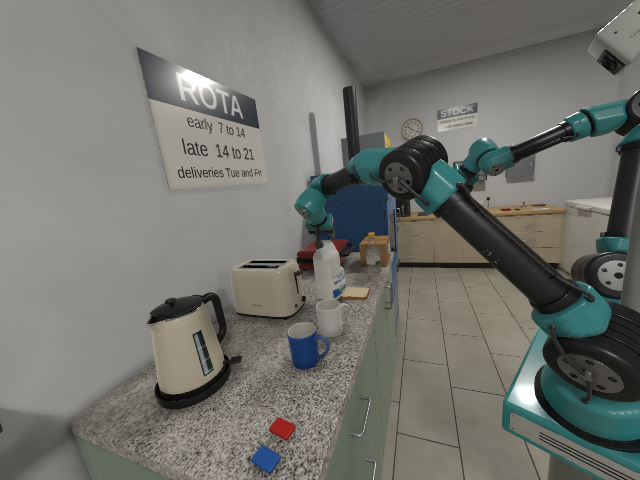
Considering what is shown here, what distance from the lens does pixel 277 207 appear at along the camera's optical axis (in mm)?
1478

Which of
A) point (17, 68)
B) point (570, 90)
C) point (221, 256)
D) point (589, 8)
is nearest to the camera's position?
point (17, 68)

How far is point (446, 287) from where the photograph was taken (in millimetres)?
3008

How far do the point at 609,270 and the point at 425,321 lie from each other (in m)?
1.839

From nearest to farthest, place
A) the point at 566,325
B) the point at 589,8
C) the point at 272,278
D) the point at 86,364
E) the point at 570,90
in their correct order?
the point at 566,325
the point at 86,364
the point at 272,278
the point at 589,8
the point at 570,90

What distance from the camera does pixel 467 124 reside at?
11.680 ft

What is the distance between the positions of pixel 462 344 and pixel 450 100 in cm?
327.2

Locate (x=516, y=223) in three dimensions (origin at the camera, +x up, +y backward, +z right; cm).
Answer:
(20.3, -312.9, 242.1)

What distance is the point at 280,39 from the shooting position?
1.566 m

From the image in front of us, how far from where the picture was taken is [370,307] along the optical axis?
0.956m

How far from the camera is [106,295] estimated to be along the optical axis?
0.669 metres

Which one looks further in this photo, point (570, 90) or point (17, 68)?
point (570, 90)

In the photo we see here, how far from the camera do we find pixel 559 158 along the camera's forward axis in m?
3.301

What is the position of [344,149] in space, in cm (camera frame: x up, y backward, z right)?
(96.7, -271.2, 26.2)

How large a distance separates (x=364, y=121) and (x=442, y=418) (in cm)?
378.5

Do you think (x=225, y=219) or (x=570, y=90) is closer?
(x=225, y=219)

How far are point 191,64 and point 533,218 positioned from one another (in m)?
3.729

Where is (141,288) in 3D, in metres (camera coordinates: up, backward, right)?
(-0.144, -0.752, -0.529)

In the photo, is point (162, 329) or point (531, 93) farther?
point (531, 93)

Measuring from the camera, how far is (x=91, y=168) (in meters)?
0.646

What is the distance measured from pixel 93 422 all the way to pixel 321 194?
0.805m

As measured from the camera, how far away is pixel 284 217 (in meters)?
1.550

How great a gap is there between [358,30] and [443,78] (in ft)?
5.823
